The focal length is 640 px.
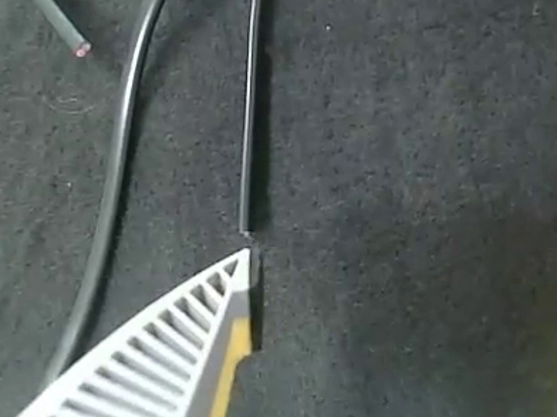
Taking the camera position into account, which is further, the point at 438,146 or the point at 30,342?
the point at 30,342

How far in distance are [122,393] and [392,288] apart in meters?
0.068

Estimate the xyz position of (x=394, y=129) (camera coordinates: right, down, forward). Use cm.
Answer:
(2.6, -1.7, 14.2)

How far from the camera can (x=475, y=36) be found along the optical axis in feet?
0.449

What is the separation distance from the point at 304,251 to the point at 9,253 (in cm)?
7.9

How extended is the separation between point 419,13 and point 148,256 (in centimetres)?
8.5

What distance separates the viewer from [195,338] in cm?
10.4

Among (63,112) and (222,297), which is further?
(63,112)

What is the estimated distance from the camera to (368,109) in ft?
0.471

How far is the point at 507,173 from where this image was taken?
13.4 cm

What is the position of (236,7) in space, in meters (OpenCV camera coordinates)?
(-0.010, -0.048, 0.153)

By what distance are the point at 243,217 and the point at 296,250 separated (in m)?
0.014

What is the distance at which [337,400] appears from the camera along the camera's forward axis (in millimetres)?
144

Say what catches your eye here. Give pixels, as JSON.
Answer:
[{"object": "thin black wire", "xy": [250, 114]}]

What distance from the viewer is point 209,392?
99mm

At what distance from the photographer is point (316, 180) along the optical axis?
147 millimetres

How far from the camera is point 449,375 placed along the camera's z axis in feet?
0.449

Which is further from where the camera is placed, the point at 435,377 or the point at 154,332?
the point at 435,377
